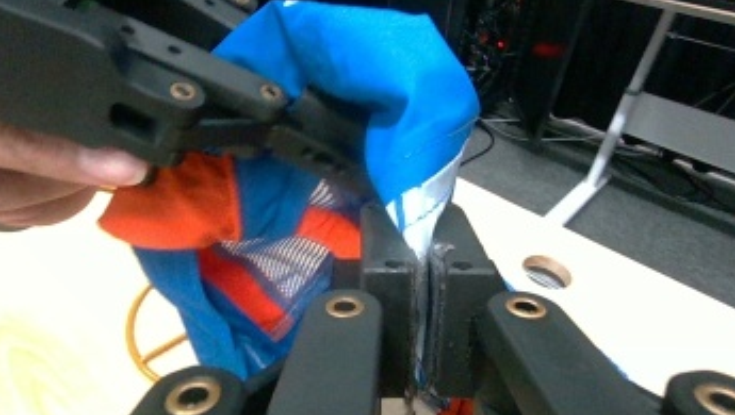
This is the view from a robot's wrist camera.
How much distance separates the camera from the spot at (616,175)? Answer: about 71.8 in
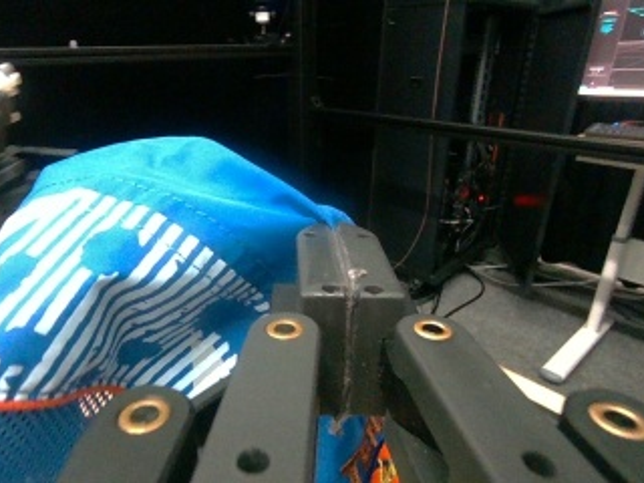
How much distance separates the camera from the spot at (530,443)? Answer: about 2.1 in
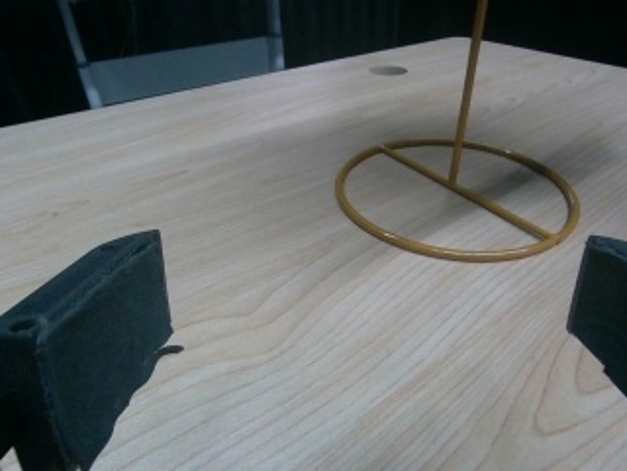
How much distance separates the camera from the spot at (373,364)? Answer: about 7.0 in
